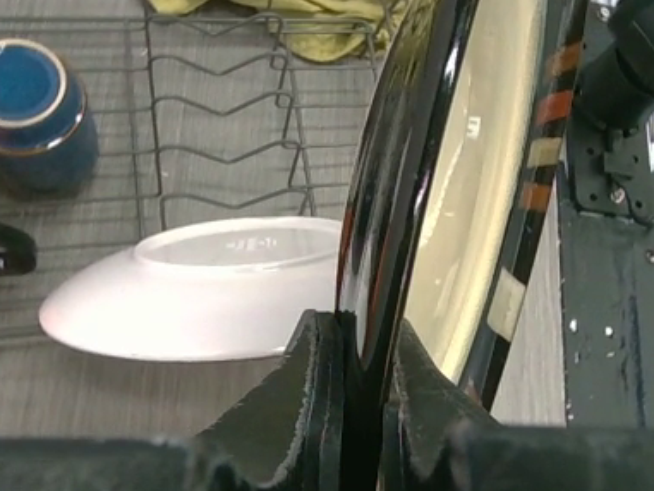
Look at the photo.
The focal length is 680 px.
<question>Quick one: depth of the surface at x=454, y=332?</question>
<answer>9.4 inches</answer>
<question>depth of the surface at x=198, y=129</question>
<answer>18.5 inches</answer>
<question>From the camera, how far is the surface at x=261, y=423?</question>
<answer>3.3 inches</answer>
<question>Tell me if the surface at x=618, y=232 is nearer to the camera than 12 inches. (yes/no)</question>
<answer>No</answer>
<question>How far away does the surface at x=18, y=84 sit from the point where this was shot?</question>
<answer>13.8 inches</answer>
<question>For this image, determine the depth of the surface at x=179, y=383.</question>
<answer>16.5 inches</answer>
